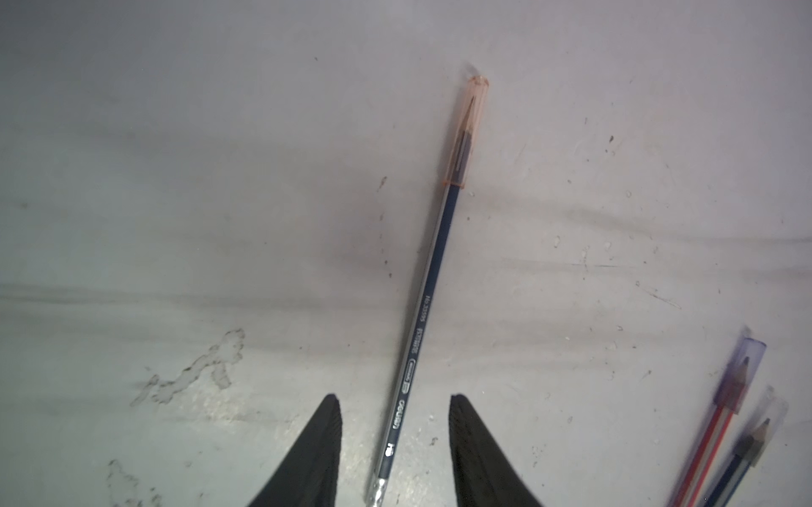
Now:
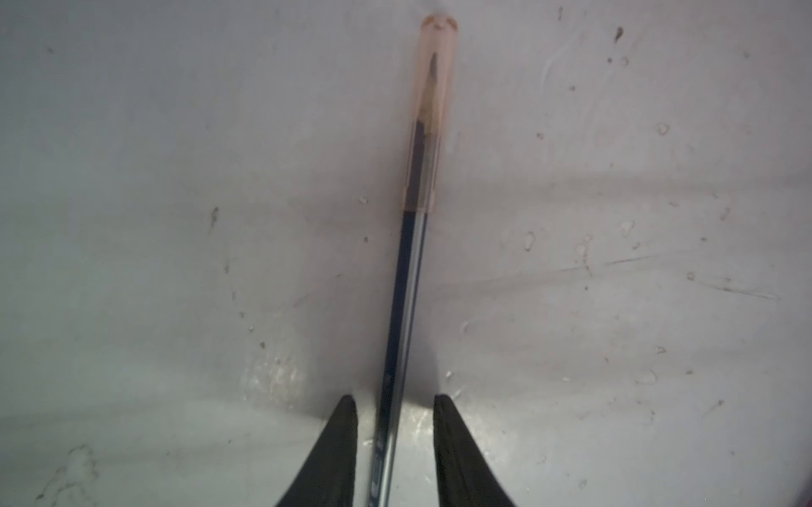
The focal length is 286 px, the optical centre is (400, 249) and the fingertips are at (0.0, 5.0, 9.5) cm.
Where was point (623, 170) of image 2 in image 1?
[608, 211]
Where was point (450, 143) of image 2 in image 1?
[524, 172]
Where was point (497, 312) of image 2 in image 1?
[534, 283]
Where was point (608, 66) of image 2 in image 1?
[605, 153]
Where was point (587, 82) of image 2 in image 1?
[595, 159]
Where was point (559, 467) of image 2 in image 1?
[557, 404]
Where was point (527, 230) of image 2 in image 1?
[556, 234]
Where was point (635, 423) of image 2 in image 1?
[603, 378]
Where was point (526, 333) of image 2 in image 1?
[548, 301]
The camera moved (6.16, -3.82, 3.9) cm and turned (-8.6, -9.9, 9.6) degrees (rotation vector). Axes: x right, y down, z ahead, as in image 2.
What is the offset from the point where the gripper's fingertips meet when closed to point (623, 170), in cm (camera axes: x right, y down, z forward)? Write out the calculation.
In image 1: (608, 211)
Lens distortion: small
Without the rotation = (608, 211) rotated by (8.6, 9.9, -9.6) degrees = (692, 109)
Parallax in x = 692 - 623 = 69 px
Pixels from centre = 692 - 400 = 292 px
Depth = (focal length × move right - pixels from centre × move ahead) / parallax = (286 × 6.16 - 292 × 3.9) / 69 = (1761.76 - 1138.8) / 69 = 622.96 / 69 = 9.0 cm
Right of the camera = (x - centre x) × depth / focal length = (623 - 400) × 9.0 / 286 = 7.0 cm
Down from the camera = (y - centre y) × depth / focal length = (170 - 249) × 9.0 / 286 = -2.5 cm
Offset = (right, down, depth) - fingertips = (7.0, -2.5, 9.0) - (0.0, 5.0, 9.5) = (7.0, -7.5, -0.5) cm
Between the fingers? no
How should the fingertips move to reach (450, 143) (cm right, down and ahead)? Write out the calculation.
In image 1: (524, 172)
Lens distortion: small
Without the rotation = (524, 172) rotated by (8.6, 9.9, -9.6) degrees = (577, 85)
Parallax in x = 577 - 450 = 127 px
Pixels from centre = 577 - 400 = 177 px
Depth = (focal length × move right - pixels from centre × move ahead) / parallax = (286 × 6.16 - 177 × 3.9) / 127 = (1761.76 - 690.3) / 127 = 1071.46 / 127 = 8.4 cm
Right of the camera ≈ 1.5 cm
Down from the camera ≈ -2.9 cm
Offset = (right, down, depth) - fingertips = (1.5, -2.9, 8.4) - (0.0, 5.0, 9.5) = (1.5, -7.9, -1.1) cm
Between the fingers? no
